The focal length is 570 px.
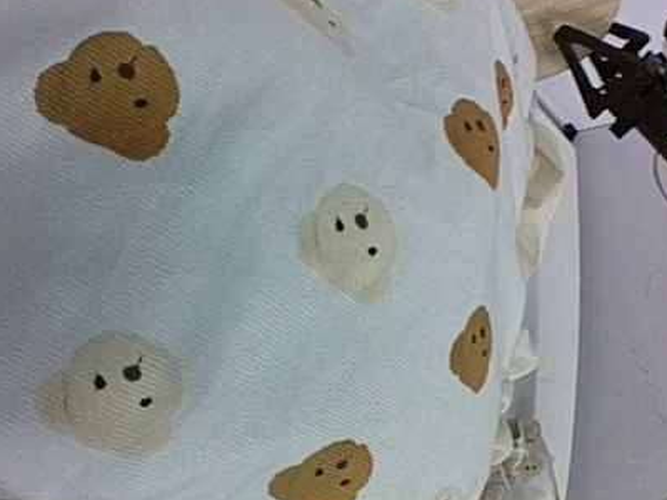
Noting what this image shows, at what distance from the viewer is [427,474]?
214 millimetres

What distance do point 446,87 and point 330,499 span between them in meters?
0.167

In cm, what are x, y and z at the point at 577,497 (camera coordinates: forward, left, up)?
(79.3, -39.4, -38.9)

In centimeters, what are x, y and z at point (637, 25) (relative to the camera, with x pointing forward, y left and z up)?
(69.5, -43.7, 32.1)

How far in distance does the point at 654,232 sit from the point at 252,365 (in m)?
0.883

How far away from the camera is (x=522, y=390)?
68.0 cm

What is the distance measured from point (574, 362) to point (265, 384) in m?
0.778

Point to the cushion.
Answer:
[217,210]

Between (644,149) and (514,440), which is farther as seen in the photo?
(644,149)

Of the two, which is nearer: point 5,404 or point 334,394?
point 5,404

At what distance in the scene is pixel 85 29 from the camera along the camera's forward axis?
14.5 cm

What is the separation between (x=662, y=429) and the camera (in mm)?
739

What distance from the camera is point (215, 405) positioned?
0.503 feet

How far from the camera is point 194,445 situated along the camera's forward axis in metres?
0.150

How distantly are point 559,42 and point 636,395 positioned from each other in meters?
0.600

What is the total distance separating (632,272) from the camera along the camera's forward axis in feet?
2.794

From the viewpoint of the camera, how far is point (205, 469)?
154mm

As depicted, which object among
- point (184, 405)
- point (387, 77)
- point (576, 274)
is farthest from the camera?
point (576, 274)
